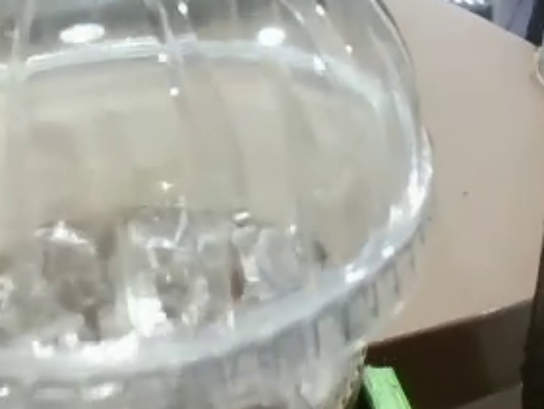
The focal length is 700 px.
Please determine how far apart the spot at (364, 254) and the spot at (252, 351) are. Answer in inches. 0.7
Please determine how far apart the spot at (508, 140) and the spot at (31, 314) are. Answer in inches. 15.9
Please determine how far apart the spot at (190, 377) and the spot at (448, 84) are. Answer in inches. 18.6
please estimate depth for the spot at (252, 351)
Answer in inches. 3.1
Who is nearer to the camera, the spot at (448, 84) or the spot at (508, 140)? spot at (508, 140)
What is the depth value of the spot at (31, 314), in inches? 3.1
